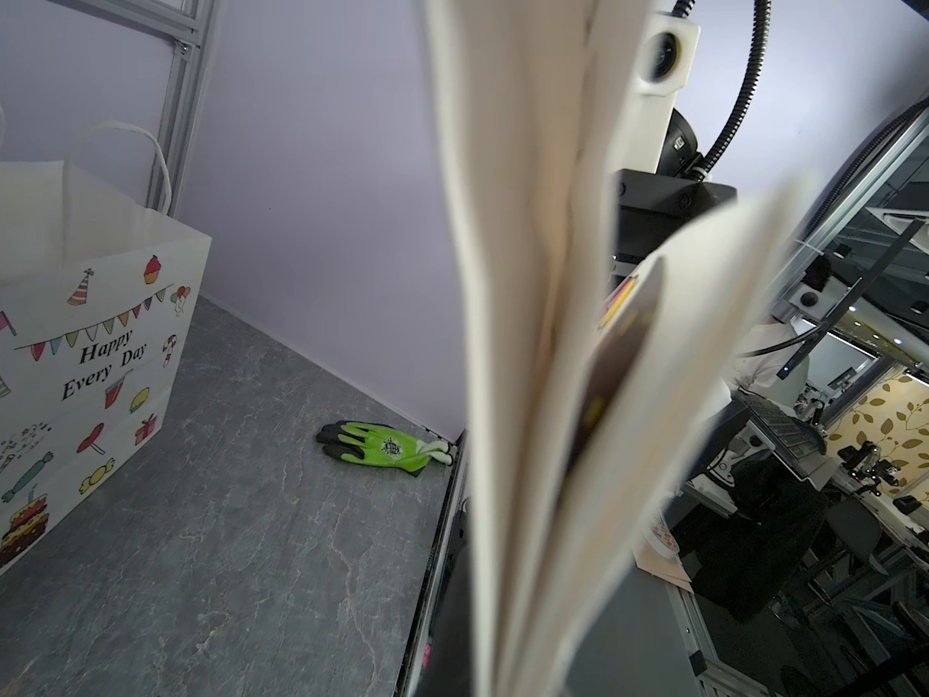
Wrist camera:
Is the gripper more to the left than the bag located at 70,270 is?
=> No.
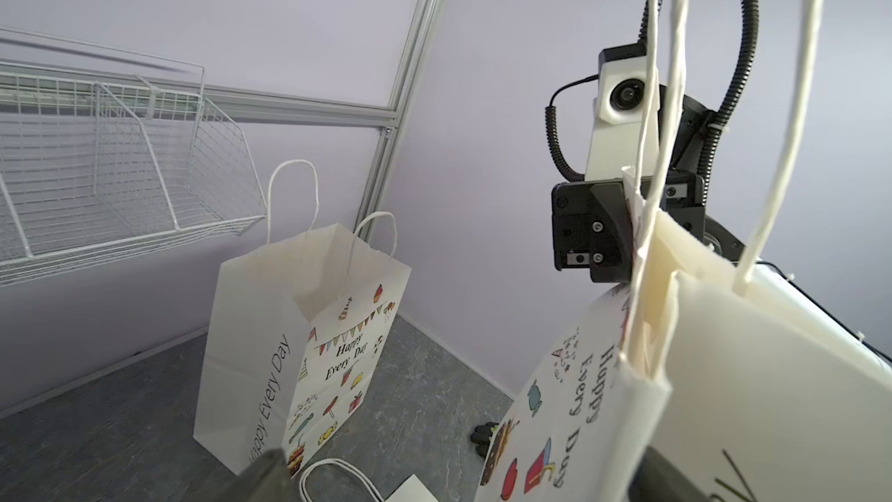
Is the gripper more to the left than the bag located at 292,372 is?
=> No.
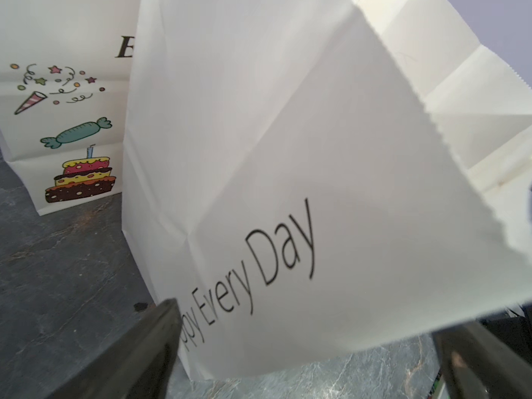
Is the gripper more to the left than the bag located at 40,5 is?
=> No.
